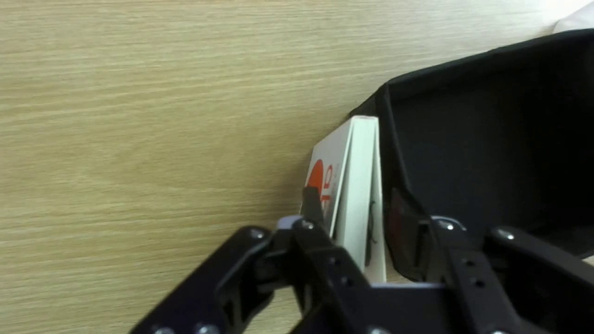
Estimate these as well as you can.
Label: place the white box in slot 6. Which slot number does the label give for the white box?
The label gives slot 6 for the white box.
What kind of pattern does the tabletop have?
It has a light wood-grain pattern of fine streaks running across it.
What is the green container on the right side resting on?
The container on the right is black, not green, and it rests on a wooden-looking surface.
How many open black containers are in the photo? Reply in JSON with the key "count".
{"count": 1}
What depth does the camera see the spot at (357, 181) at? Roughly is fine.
0.17 meters from the camera.
